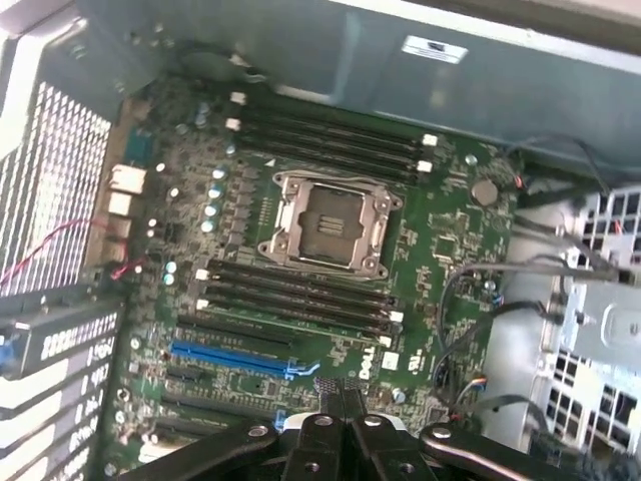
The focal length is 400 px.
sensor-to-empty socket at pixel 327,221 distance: 311 mm.
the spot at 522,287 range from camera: 330 mm.
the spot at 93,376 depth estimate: 281 mm.
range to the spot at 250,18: 215 mm.
